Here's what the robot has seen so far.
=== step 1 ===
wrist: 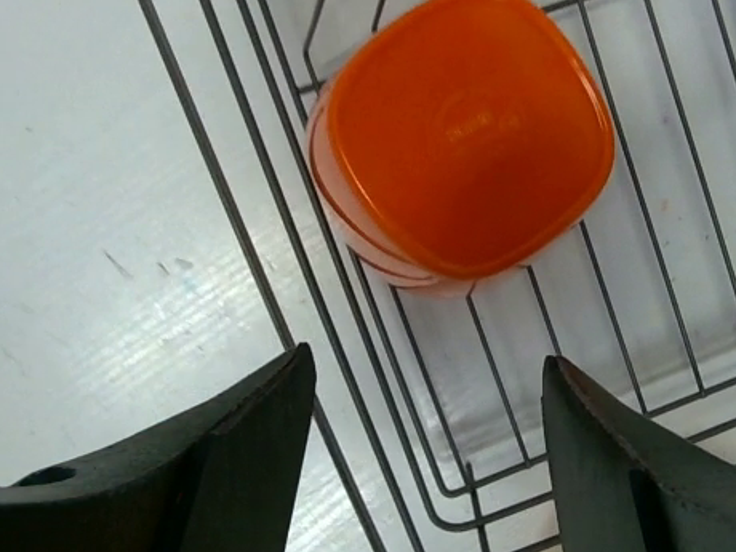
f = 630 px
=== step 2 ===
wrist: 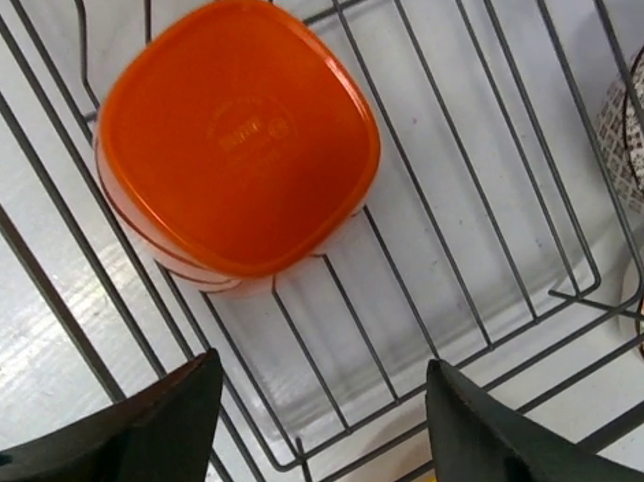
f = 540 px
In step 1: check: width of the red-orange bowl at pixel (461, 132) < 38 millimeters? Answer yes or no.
no
